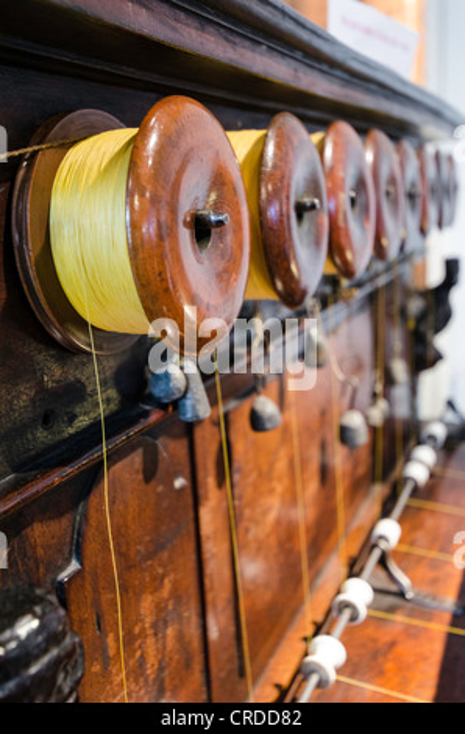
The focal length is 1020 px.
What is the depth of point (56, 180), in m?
0.373
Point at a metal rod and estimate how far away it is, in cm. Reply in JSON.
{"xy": [362, 577], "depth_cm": 56.5}
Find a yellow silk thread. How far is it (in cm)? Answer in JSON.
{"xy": [234, 538], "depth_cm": 53.1}
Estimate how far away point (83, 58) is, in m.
0.378
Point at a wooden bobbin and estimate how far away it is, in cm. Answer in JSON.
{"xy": [156, 222], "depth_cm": 34.0}
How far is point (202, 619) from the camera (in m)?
0.504
